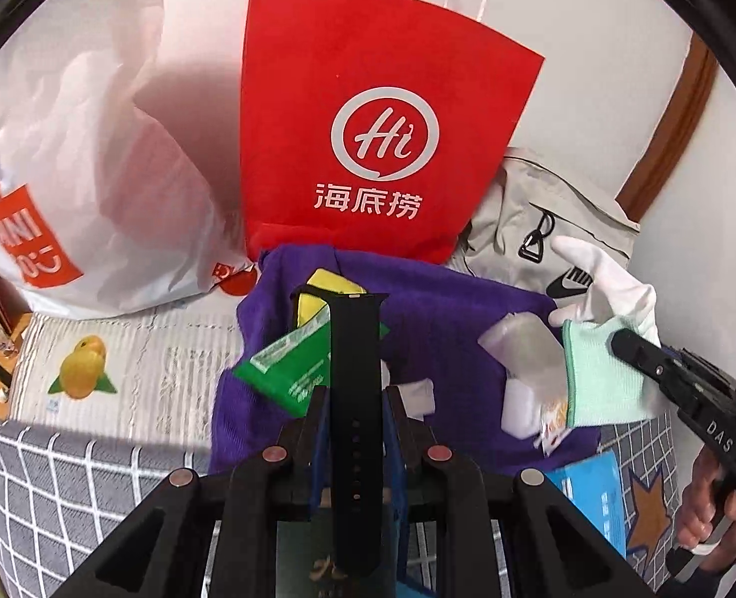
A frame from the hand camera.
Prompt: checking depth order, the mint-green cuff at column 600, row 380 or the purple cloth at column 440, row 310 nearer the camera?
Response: the mint-green cuff

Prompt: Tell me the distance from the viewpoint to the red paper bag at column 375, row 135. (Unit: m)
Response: 0.214 m

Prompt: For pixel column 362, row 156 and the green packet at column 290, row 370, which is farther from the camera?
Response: pixel column 362, row 156

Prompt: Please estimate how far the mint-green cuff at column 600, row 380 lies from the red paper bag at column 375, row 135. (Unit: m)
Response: 0.235 m

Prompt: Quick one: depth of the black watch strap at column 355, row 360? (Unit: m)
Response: 0.125 m

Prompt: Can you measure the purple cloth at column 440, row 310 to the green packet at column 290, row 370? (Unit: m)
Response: 0.188 m

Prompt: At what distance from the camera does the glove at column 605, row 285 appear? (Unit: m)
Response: 0.162 m

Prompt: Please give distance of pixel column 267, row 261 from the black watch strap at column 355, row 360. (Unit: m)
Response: 0.177 m

